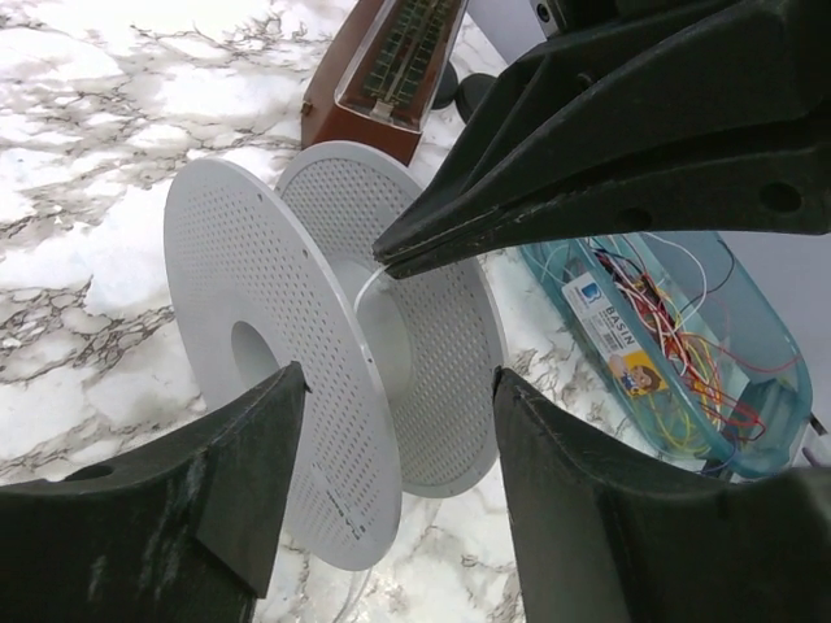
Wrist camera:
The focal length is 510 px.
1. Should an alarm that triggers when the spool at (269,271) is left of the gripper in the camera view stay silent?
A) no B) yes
A) no
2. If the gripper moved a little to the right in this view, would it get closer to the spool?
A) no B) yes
A) no
